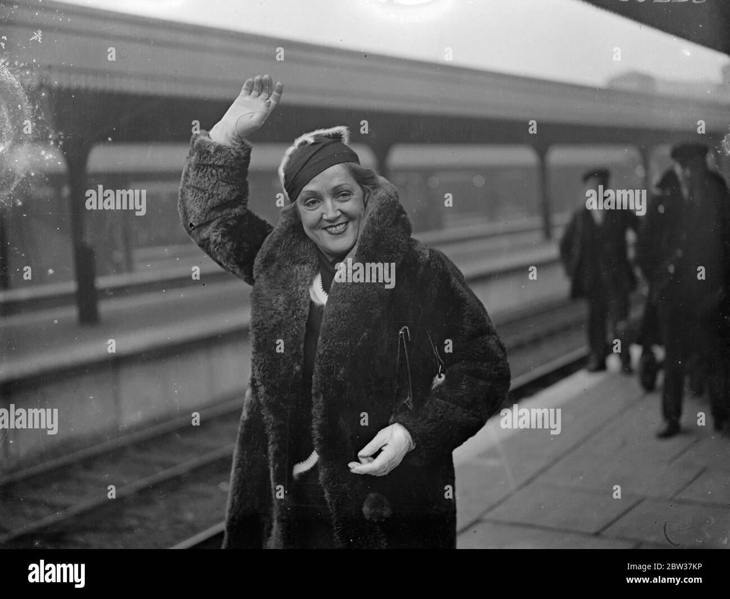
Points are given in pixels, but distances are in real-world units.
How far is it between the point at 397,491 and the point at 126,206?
4.48 feet

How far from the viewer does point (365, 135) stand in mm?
2555

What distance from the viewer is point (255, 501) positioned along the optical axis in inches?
103

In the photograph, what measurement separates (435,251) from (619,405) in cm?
84

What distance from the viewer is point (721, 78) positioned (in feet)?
8.38

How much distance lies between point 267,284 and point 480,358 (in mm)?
781

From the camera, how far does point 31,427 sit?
2660 millimetres

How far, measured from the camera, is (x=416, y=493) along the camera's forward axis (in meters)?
2.57

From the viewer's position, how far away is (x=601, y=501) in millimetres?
2607

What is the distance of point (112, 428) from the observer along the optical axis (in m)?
2.65

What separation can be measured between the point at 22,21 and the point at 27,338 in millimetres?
1114

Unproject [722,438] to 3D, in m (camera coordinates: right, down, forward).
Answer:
(1.25, 0.48, 2.60)

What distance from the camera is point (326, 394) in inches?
98.2

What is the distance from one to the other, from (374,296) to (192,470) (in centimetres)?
101

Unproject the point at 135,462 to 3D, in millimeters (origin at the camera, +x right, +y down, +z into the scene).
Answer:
(-824, 587, 2670)

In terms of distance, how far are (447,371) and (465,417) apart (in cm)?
17

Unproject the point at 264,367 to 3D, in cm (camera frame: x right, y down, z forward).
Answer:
(-35, 23, 255)

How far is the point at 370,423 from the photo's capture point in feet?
8.27
